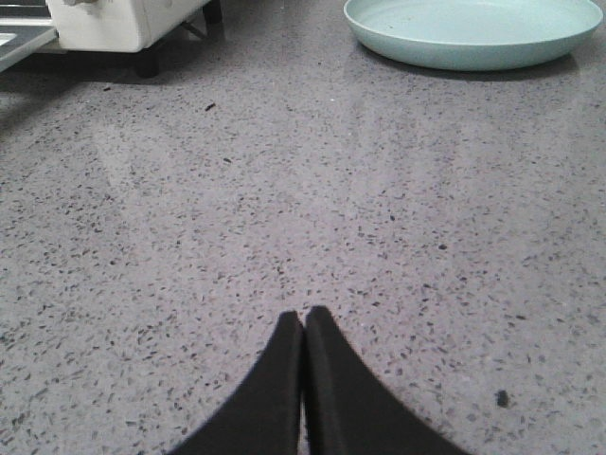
Point to an oven.
(124,23)
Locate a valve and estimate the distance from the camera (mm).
I can't spot any valve.
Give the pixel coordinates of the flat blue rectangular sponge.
I can't find the flat blue rectangular sponge in this picture.
